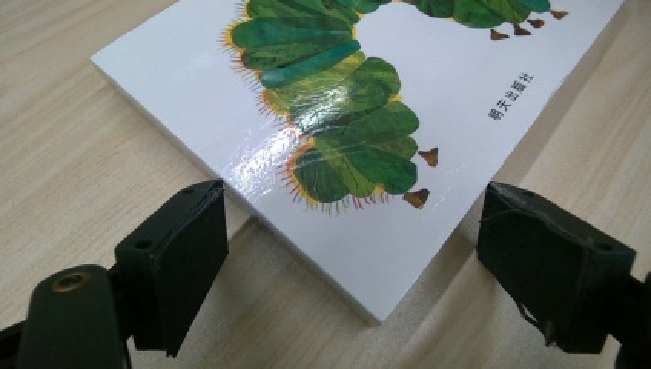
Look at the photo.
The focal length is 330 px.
**Question:** What's the z-distance of the spot at x=286, y=113 from the camera?
**Answer:** 9.5 centimetres.

**Question:** Range to the spot at x=26, y=192?
**Answer:** 11.2 centimetres.

**Question:** Depth estimate for the spot at x=608, y=192, please.
**Answer:** 11.2 centimetres.

**Question:** Would you say the spot at x=218, y=348 is behind the spot at x=122, y=152, depth-wise, from the camera's view? Yes or no?
**Answer:** No.

**Question:** Of the spot at x=372, y=57 and the spot at x=349, y=242, is the latter farther from the camera? Yes or no?
**Answer:** No.

**Question:** Estimate the real-world distance between the spot at x=26, y=192 and the spot at x=122, y=152.
**Answer:** 3.2 centimetres.

